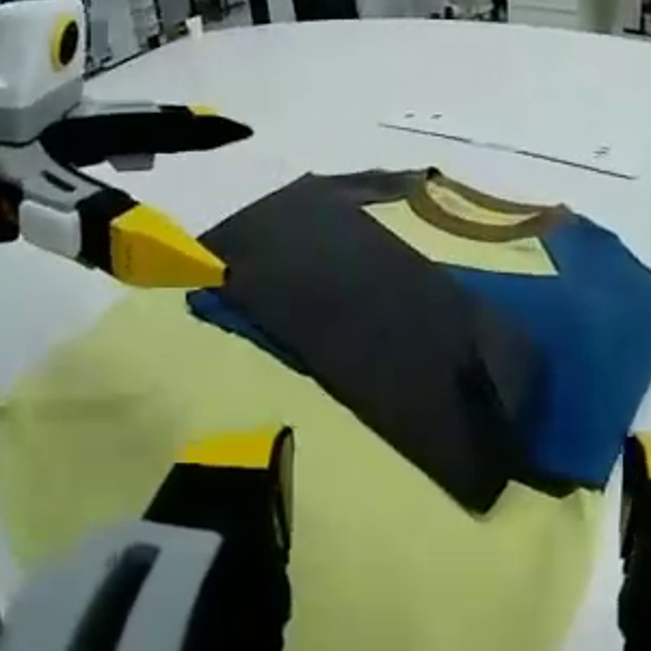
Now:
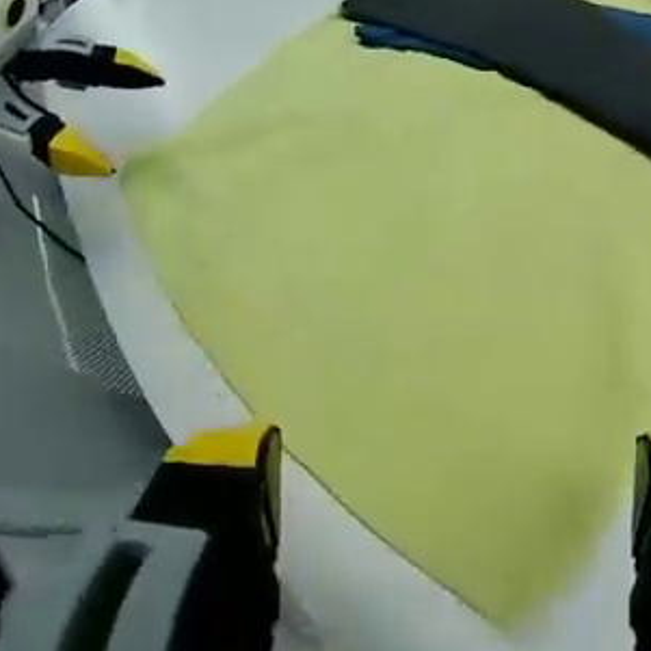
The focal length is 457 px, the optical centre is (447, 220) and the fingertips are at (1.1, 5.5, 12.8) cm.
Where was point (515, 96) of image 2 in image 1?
[330, 414]
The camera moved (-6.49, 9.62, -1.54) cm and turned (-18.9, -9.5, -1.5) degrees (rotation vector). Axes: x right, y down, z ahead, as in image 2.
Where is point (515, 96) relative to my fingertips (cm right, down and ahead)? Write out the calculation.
Same point in image 1: (330, 414)
Lens distortion: too large to triangulate
Depth by eye: about 25.4 cm
Right of the camera: about 3.9 cm
Down from the camera: about -7.2 cm
Offset = (right, down, depth) - fingertips = (3.9, -7.2, 25.4) - (1.1, 5.5, 12.8) = (2.8, -12.7, 12.6) cm
If I closed now, would that point be between the fingertips? no
